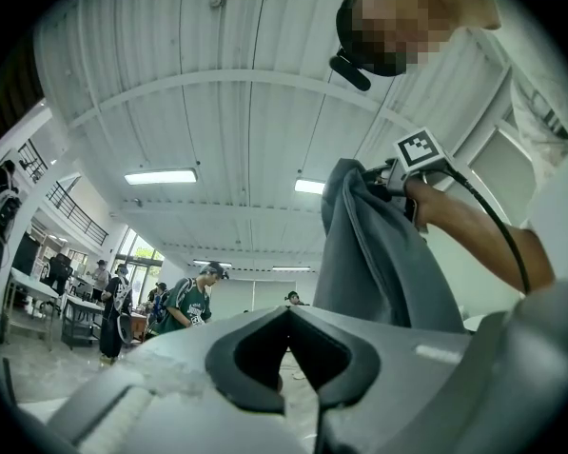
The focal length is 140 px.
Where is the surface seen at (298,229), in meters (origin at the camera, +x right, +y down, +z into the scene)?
(0.307, 0.062, 3.059)

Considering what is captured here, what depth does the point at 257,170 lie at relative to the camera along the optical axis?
1845 mm

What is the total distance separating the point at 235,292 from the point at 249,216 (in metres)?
2.805

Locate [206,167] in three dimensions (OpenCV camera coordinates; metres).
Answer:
(-1.034, -0.815, 1.728)

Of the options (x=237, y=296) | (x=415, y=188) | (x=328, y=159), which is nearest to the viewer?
(x=415, y=188)

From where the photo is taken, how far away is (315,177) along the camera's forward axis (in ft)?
6.399

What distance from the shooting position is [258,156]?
1.671 m

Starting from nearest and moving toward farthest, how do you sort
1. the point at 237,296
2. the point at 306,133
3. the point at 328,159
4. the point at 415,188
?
the point at 415,188 < the point at 306,133 < the point at 328,159 < the point at 237,296

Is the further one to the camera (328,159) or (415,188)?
(328,159)

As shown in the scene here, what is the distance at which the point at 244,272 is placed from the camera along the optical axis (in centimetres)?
429.7

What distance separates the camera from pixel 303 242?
11.598ft

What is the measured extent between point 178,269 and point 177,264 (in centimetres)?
45.9

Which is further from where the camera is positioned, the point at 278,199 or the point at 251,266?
the point at 251,266

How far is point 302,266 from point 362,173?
413.3cm

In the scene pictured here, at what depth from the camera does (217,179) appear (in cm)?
191.3

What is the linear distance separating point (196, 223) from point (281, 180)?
203.7 centimetres

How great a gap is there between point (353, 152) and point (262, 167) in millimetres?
1191

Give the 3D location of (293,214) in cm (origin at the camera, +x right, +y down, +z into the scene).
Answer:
(16.6, -21.6, 248.5)

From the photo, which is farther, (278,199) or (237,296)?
(237,296)

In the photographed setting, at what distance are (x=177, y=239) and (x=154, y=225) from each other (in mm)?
720

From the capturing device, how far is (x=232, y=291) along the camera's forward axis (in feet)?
12.889

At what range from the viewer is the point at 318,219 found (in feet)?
8.282

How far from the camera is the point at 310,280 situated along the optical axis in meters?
4.455
